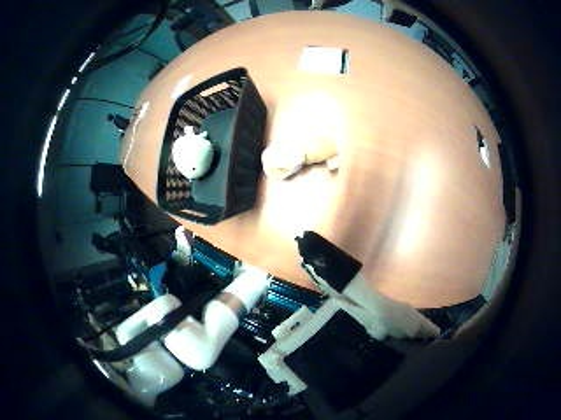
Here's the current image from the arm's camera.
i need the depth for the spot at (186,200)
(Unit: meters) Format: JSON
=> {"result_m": 0.406}
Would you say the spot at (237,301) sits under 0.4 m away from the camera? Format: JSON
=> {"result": true}
